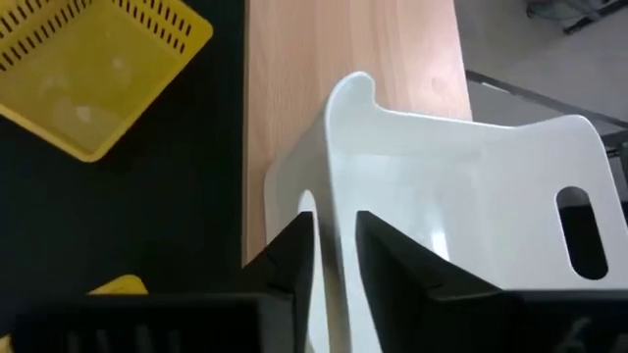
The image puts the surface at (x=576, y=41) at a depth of 266.7 cm.
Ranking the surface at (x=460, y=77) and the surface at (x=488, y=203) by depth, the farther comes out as the surface at (x=460, y=77).
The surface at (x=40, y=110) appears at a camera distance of 25.3 cm.
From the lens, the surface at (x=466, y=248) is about 22.9 cm away.
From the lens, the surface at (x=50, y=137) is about 23.6 cm away.
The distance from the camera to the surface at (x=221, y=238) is 29.8 cm.
